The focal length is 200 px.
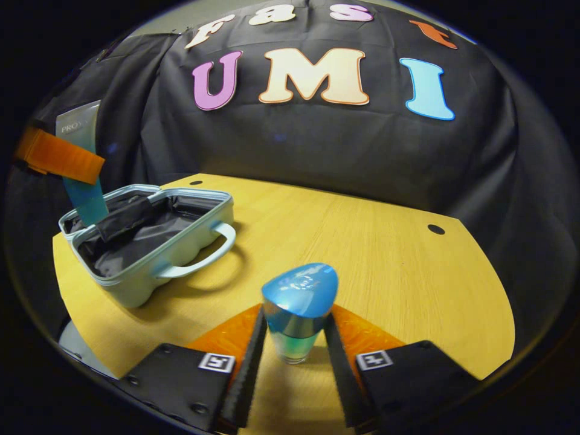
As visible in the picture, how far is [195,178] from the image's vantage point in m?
0.800

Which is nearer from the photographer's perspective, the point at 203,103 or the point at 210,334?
the point at 210,334

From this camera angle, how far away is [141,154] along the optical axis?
81.6 cm

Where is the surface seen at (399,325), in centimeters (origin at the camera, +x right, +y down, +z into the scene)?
(14.9, 16.7, 19.3)

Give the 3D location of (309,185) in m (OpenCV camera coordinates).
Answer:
(0.072, -0.135, 0.699)

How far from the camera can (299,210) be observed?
525 mm

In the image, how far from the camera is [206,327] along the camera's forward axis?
0.634ft

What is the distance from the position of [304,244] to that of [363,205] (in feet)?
1.007

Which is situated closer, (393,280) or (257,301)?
(257,301)

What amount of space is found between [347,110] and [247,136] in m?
0.385

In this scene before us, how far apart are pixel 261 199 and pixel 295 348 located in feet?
1.691

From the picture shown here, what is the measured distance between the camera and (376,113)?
488 millimetres

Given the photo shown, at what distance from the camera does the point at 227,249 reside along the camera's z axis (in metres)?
0.279

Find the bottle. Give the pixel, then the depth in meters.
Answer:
[298, 313], 0.086 meters

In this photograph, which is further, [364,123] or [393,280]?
[364,123]

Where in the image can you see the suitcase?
[149, 254]

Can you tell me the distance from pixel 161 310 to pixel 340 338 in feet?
0.836

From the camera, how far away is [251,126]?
2.125 ft

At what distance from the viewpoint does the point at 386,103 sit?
46.3 cm
